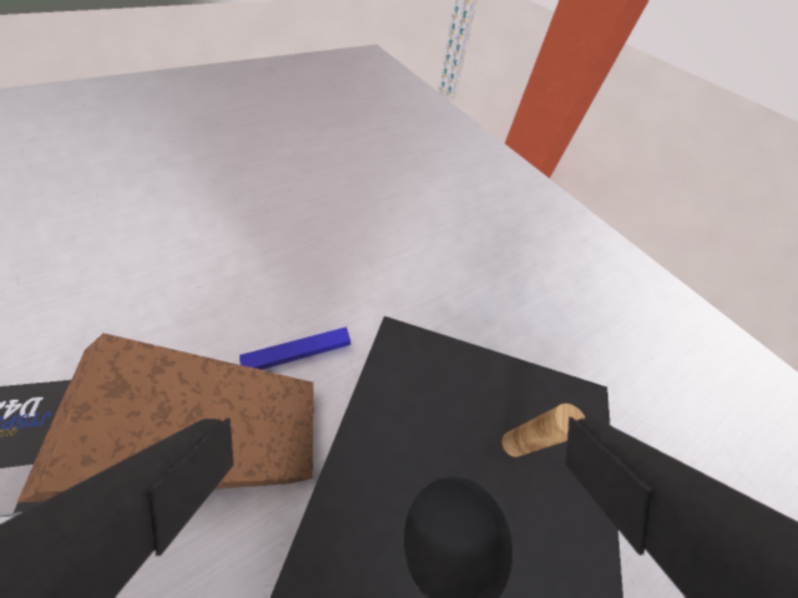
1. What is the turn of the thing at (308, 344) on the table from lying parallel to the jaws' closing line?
20 degrees
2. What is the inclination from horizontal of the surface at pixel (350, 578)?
0 degrees
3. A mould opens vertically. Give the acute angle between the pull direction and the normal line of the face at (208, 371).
50 degrees
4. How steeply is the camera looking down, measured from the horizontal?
56 degrees
